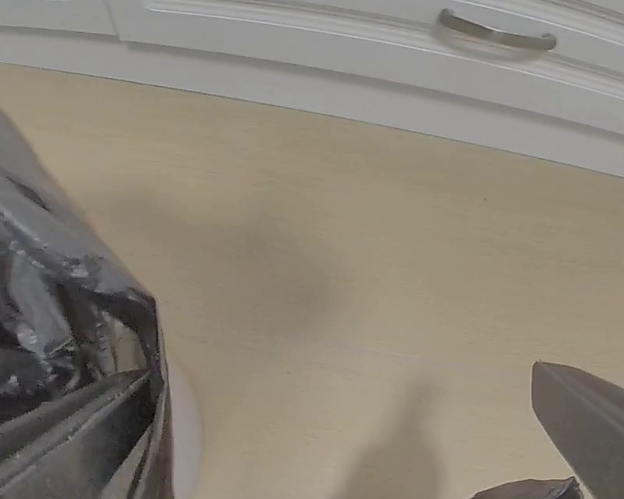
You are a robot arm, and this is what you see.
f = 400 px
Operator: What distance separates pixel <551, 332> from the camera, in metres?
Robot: 0.357 metres.
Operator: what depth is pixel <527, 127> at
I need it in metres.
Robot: 0.401 metres.
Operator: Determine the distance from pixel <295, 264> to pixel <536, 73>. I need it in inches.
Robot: 11.6 inches.
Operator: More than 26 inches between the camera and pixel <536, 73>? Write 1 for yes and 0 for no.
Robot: 0
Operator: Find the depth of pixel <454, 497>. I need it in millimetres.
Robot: 300 millimetres.
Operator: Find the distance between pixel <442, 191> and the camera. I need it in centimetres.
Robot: 42.2 centimetres.
